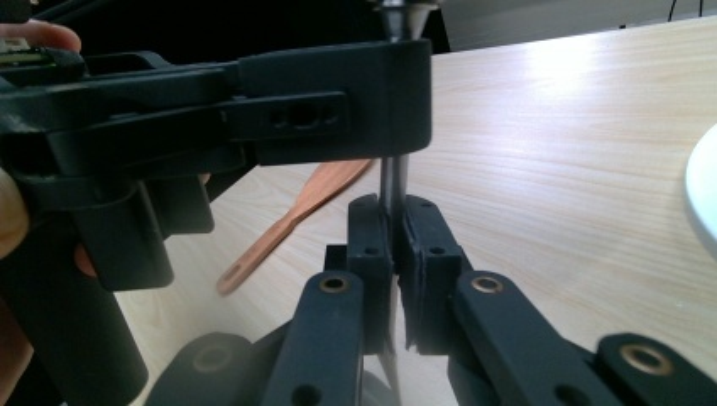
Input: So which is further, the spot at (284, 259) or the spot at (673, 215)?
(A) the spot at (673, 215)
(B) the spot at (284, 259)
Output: B
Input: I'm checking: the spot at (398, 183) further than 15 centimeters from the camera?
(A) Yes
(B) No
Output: B
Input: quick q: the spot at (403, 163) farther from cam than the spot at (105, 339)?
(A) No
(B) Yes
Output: A
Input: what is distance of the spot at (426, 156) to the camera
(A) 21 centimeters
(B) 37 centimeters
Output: B
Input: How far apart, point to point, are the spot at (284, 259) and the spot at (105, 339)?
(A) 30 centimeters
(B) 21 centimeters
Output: B
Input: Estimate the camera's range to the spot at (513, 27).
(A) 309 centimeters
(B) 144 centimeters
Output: B
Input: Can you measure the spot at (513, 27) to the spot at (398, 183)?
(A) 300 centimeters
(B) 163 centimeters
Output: B
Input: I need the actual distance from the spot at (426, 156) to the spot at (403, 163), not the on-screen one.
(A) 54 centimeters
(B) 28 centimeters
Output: B
